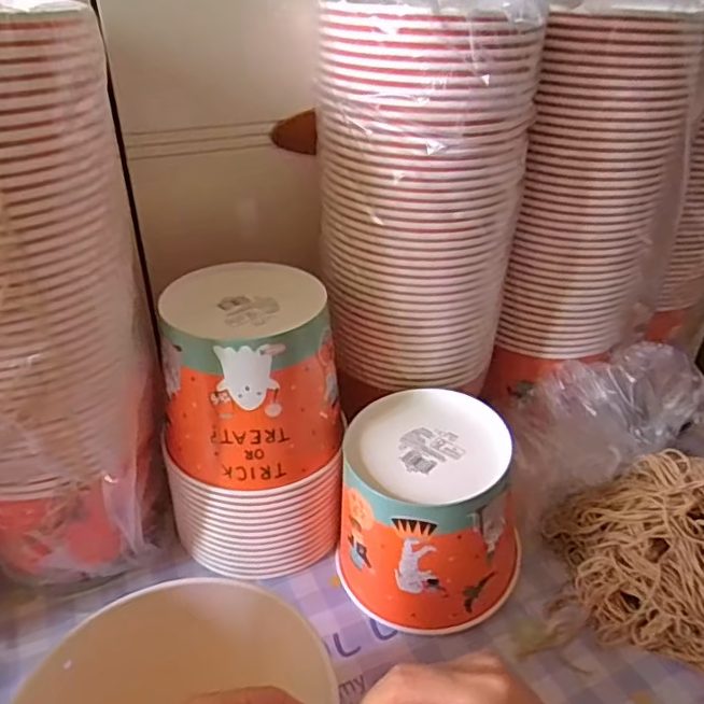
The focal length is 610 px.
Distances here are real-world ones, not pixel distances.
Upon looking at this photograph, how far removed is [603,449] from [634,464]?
3.4 cm

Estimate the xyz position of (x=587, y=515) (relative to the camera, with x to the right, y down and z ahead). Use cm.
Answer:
(20.9, 14.5, 53.9)

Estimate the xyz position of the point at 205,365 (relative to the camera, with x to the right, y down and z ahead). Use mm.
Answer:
(-106, 10, 439)

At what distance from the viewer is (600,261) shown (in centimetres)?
55.5

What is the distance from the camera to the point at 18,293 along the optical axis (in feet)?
1.172

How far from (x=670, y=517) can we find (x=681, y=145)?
0.309 m

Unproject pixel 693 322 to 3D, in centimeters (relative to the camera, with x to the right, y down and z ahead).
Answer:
(40.7, -3.5, 72.2)

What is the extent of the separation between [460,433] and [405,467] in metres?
0.058

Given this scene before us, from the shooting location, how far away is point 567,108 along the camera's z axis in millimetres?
488

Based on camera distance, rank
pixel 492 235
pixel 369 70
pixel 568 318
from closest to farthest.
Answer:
pixel 369 70 < pixel 492 235 < pixel 568 318

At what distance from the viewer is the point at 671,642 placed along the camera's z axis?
1.552 ft

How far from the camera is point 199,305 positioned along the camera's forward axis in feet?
1.583

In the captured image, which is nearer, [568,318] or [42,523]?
[42,523]

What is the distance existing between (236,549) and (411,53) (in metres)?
0.414

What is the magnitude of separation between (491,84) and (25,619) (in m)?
0.549

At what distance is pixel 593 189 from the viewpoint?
0.521 meters

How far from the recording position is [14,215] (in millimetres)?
341

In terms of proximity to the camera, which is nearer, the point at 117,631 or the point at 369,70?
the point at 117,631

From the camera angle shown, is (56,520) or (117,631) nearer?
(117,631)

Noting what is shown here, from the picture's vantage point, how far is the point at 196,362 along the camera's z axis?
441mm

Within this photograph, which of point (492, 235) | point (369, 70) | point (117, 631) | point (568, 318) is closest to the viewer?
point (117, 631)

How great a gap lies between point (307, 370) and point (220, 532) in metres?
0.170

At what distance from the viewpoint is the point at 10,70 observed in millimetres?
312
